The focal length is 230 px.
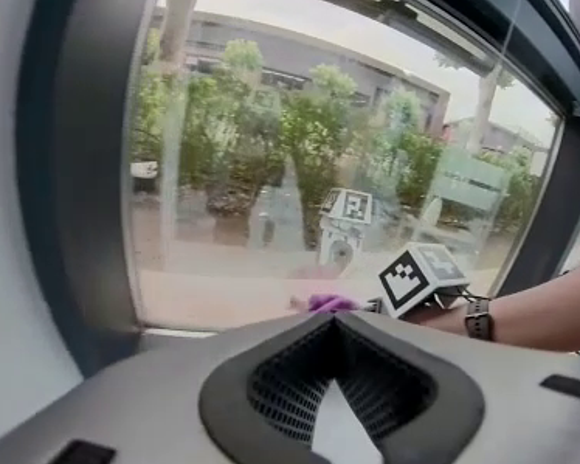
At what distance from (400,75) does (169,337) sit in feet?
1.88

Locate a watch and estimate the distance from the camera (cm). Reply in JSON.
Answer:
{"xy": [475, 318], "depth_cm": 19.1}

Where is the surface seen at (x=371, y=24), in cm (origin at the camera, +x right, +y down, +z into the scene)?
(9.8, -27.4, 22.5)

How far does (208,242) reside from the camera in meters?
0.36

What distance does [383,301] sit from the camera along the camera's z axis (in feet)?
0.83

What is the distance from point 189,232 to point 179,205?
0.04 meters

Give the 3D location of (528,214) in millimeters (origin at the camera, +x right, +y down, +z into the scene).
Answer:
(635, -24, 439)

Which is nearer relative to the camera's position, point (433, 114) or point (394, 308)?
point (394, 308)

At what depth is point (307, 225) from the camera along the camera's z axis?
1.221 feet

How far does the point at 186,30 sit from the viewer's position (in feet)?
0.70

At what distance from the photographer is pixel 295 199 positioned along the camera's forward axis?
0.35 meters

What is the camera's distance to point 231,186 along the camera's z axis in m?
0.32

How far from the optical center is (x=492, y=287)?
55.5cm

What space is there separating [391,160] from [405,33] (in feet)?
0.64

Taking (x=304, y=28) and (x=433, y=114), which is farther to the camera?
(x=433, y=114)

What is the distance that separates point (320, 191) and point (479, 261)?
1.602 ft

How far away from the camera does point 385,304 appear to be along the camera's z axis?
249 mm

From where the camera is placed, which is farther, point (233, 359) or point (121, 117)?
point (121, 117)
